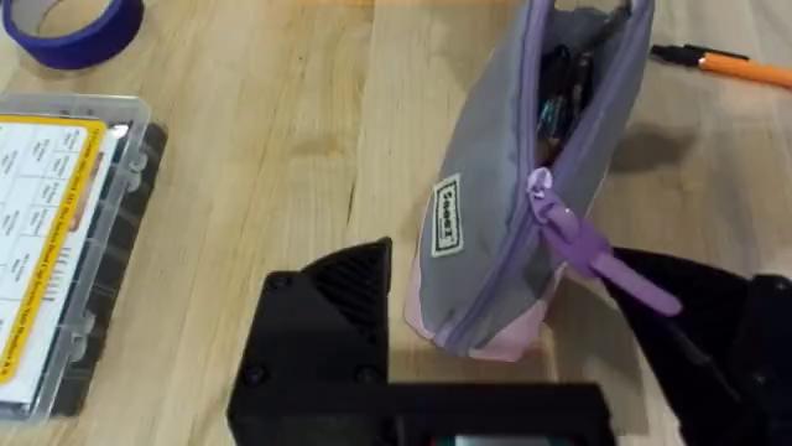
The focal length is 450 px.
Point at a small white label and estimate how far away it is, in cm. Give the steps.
Position in the image: (447, 223)
Edge pixels: (447, 177), (447, 254)
Apparent size = 254 - 177 = 77 px
Physical size: about 4.0 cm
Distance = focal length * physical size / apparent size = 450 * 4.0 / 77 = 23.4 cm
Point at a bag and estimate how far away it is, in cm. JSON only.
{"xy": [504, 233], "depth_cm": 18.6}
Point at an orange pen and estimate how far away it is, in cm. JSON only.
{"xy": [730, 63], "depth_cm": 31.3}
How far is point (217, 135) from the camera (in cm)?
32.0
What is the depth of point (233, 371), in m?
0.258
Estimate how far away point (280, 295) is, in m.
0.139
